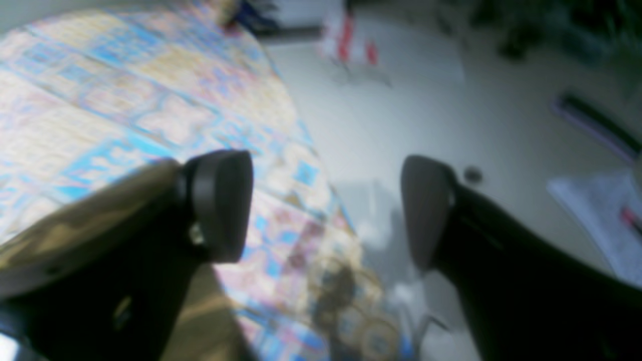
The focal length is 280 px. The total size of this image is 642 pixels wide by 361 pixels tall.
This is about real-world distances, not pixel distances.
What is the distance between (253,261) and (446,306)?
161 millimetres

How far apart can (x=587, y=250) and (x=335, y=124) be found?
0.286 metres

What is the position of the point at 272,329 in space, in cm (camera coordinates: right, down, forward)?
(-3.6, 10.8, 20.0)

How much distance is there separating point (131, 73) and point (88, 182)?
0.576 ft

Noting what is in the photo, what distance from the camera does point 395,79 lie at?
16.19 inches

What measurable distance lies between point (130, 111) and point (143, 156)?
77mm

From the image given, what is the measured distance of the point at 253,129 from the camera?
0.322m

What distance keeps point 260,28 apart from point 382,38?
0.212 m

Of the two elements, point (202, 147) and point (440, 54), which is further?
point (440, 54)

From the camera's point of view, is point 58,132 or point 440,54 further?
point 440,54

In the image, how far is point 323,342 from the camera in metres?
0.197

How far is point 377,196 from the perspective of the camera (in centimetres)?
28.0

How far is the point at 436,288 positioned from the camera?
22.8 cm

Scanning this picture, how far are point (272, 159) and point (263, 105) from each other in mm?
92

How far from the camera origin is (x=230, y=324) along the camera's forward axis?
20.0 centimetres

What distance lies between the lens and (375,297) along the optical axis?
0.220m

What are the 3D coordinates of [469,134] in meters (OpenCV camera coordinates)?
(0.188, -0.059, 0.350)

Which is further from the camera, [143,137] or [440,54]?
[440,54]

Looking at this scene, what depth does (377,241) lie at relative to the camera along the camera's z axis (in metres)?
0.250

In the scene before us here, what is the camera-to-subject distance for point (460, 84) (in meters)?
0.418

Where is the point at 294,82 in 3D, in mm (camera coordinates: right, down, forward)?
(-38, -137, 385)
